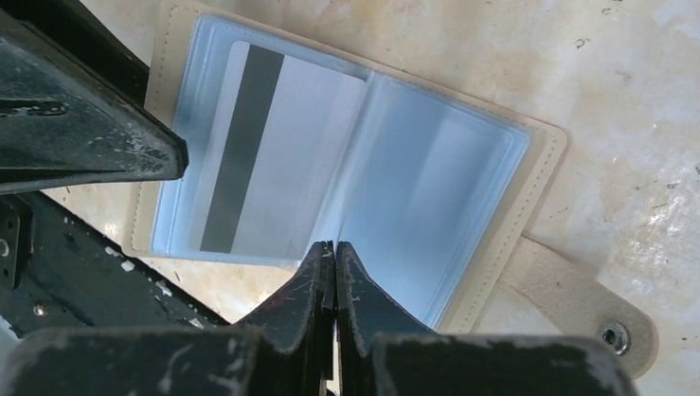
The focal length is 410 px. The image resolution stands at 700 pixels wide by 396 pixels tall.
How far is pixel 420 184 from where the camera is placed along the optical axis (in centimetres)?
16.2

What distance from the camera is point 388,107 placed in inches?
6.36

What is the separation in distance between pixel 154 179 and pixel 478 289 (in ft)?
0.41

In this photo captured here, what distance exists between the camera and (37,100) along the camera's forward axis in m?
0.12

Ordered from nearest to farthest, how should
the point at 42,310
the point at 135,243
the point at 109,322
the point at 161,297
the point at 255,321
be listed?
the point at 255,321 → the point at 135,243 → the point at 161,297 → the point at 109,322 → the point at 42,310

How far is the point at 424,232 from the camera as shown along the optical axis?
6.49 inches

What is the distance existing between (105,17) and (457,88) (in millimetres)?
204

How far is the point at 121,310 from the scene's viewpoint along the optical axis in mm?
262

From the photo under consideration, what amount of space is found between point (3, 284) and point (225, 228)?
26.1cm

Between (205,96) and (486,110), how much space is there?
101 millimetres

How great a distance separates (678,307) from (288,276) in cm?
15.7

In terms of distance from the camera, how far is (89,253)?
26.8 cm

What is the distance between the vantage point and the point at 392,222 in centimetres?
16.8

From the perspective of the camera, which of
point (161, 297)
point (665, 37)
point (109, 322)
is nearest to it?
point (665, 37)

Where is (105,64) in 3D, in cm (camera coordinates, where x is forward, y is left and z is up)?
(14.1, 8.6, 4.7)

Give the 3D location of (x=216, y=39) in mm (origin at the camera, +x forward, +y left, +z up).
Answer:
(131, 43, 51)

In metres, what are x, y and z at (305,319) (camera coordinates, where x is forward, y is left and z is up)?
(0.079, 0.009, -0.023)

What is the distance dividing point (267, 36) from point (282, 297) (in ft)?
0.30

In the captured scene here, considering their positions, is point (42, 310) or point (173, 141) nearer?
point (173, 141)

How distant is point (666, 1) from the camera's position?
0.414 ft

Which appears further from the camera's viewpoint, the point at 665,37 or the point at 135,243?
the point at 135,243

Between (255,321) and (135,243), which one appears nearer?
(255,321)

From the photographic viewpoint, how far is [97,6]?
0.754ft
